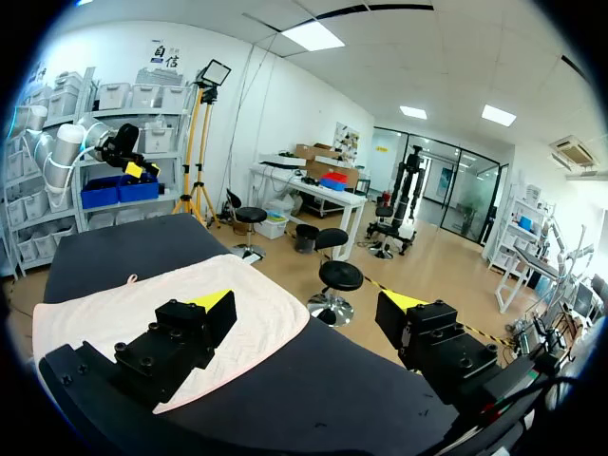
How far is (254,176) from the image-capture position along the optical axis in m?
2.733

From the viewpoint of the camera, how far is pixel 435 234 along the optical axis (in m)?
3.640

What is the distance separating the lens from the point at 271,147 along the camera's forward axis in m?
2.762

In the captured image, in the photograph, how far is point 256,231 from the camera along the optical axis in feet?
7.813

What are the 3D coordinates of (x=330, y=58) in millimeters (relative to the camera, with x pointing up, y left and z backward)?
(2307, -298, -2035)

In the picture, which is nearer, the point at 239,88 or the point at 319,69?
the point at 239,88

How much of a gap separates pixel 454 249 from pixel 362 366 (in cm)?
374.3

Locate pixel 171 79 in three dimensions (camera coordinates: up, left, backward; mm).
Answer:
(1505, 1408, -1264)

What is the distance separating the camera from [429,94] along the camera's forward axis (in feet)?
6.843

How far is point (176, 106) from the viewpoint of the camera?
1.474 metres

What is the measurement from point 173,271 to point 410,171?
2623mm

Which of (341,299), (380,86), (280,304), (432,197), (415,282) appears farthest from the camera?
(432,197)

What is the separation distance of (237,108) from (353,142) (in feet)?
8.929

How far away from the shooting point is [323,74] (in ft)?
8.573

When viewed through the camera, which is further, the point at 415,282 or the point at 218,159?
the point at 218,159

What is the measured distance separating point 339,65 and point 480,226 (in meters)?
4.122

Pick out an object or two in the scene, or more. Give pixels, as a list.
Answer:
- towel (124, 314)

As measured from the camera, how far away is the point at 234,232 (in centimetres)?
229.5
